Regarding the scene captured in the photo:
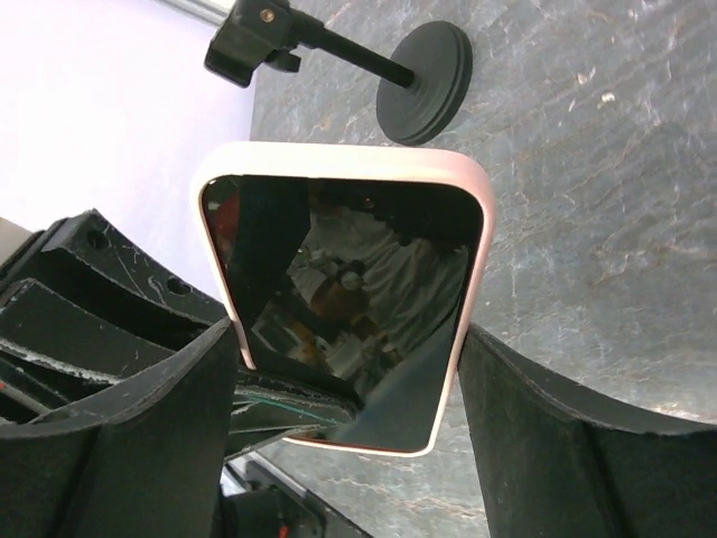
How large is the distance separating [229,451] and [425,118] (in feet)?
1.032

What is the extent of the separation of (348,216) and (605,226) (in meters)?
0.223

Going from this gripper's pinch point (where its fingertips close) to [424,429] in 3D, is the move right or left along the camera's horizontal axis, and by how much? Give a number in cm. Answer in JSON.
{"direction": "right", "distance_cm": 2.9}

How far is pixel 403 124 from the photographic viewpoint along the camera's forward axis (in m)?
0.409

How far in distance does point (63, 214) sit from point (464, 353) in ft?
2.383

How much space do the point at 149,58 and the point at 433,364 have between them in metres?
0.810

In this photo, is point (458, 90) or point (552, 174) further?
point (458, 90)

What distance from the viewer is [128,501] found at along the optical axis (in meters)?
0.072

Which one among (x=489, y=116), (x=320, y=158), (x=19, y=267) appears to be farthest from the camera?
(x=489, y=116)

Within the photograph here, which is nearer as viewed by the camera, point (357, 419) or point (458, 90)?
point (357, 419)

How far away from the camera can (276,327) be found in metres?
0.140

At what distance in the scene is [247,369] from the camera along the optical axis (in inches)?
6.21

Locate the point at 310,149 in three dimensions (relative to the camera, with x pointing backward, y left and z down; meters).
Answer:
(-0.100, 0.010, -0.027)

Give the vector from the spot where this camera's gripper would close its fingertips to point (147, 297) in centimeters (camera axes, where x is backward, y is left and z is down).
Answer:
(-1.3, 7.6, -1.0)

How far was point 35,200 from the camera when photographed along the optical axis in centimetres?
64.6

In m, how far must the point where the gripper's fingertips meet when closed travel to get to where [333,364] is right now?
0.014

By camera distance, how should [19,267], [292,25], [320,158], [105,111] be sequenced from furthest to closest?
[105,111]
[292,25]
[19,267]
[320,158]

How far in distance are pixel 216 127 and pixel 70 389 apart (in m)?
0.756

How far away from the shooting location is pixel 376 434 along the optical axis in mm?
179

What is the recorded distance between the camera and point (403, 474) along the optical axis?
1.234ft

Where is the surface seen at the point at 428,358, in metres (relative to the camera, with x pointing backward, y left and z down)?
(-0.143, -0.023, 0.029)

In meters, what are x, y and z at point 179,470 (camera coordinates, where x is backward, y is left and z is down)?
(-0.093, 0.038, 0.043)

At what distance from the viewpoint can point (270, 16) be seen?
28.3 cm

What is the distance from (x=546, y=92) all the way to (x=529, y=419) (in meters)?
0.288

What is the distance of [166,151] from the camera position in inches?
29.87

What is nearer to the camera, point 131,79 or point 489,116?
point 489,116

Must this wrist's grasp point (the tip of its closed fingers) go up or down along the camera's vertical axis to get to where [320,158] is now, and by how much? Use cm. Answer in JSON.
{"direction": "up", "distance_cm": 4.5}
